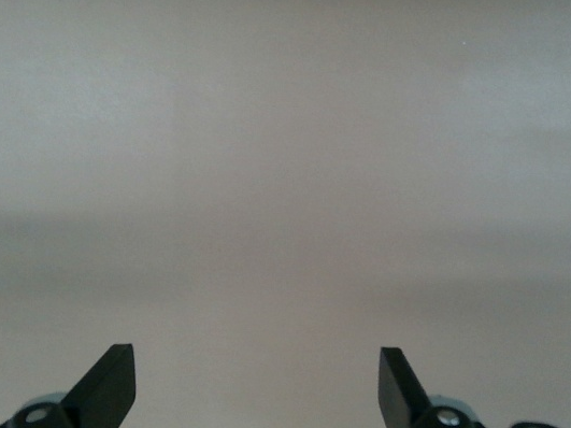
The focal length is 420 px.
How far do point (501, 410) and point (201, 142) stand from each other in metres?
0.548

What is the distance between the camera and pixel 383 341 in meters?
0.565

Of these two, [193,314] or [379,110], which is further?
[193,314]

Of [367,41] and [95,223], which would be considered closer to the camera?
[367,41]

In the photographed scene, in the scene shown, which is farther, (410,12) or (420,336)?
(420,336)

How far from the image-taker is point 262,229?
545mm

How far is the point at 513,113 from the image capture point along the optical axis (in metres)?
0.509

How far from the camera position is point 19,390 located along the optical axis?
59.8 cm

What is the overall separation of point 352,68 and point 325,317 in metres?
0.325

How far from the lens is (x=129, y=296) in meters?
0.568

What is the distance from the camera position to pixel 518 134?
1.683 feet

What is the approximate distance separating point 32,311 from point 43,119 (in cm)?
26.3

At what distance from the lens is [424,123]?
20.29 inches

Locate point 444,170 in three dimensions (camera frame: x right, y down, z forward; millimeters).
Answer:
(202, -55, 524)

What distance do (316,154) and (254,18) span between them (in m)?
0.182

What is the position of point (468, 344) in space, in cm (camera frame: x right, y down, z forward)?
(24.7, 17.7, 56.1)

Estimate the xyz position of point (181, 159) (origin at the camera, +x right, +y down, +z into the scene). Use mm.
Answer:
(-134, -70, 534)

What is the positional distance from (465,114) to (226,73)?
11.86 inches

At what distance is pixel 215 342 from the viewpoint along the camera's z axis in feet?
1.885

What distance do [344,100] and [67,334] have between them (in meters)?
0.493

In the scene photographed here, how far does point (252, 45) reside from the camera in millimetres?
508
